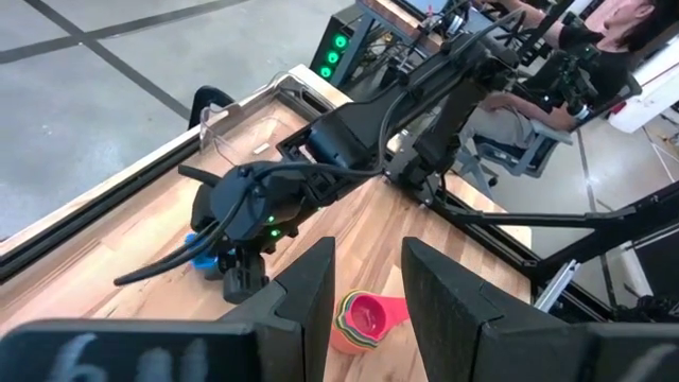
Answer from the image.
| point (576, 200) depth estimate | 320.8 cm |
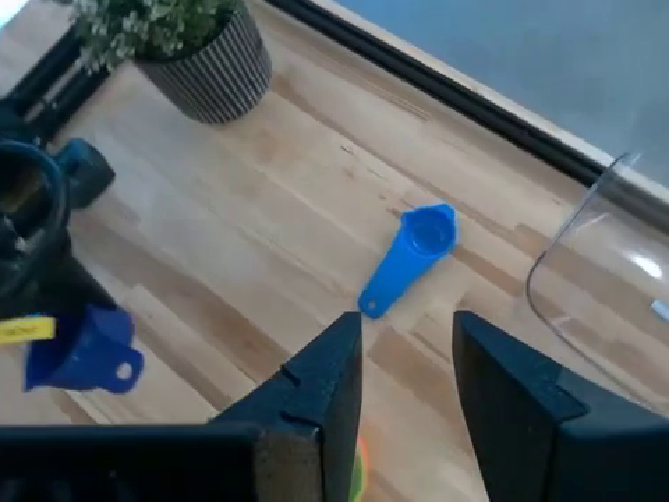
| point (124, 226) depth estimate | 53.6 cm |
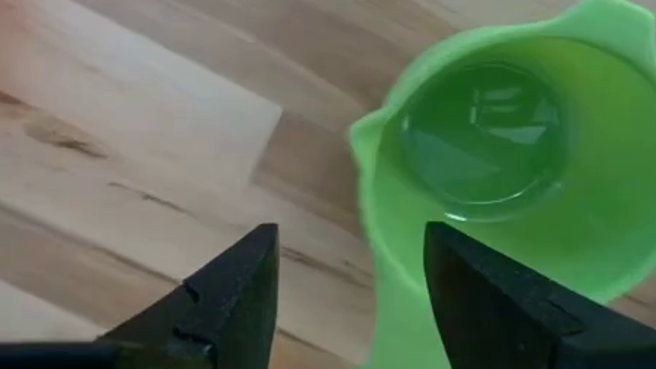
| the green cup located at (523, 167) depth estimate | 16.6 cm |
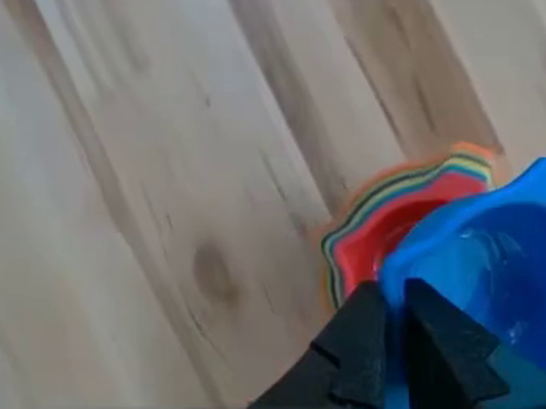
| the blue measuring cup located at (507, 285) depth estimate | 12.5 cm |
